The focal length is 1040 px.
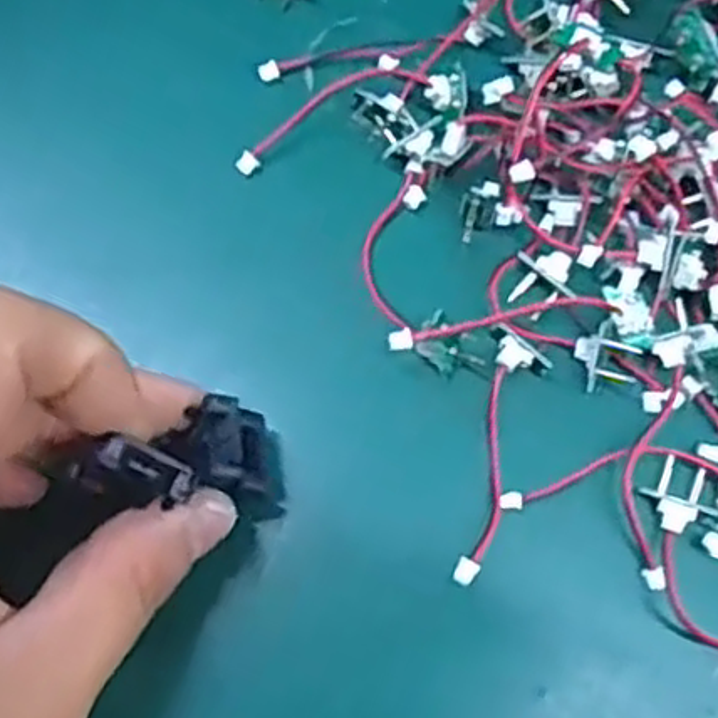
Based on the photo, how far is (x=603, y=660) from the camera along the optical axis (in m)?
0.222

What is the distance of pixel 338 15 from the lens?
10.50 inches

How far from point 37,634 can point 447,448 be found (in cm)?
10.0

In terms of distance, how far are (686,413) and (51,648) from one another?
14.4 cm

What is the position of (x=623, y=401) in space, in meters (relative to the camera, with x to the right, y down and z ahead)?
(0.060, 0.010, 0.236)

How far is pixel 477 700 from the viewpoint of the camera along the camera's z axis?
0.222 meters

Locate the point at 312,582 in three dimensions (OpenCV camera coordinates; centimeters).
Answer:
(-1.0, 5.0, 23.1)

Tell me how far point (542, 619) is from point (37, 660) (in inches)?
4.20

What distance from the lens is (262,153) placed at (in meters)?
0.254

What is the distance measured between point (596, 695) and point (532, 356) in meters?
0.074

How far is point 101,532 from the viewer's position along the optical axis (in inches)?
7.85

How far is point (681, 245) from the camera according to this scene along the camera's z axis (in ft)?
0.770

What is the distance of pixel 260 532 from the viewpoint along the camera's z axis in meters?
0.233

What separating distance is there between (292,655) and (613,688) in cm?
6.9

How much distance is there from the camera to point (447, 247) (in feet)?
0.821

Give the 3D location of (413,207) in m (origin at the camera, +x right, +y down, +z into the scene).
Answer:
(0.013, -0.036, 0.250)

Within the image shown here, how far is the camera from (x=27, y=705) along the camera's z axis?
0.580 ft
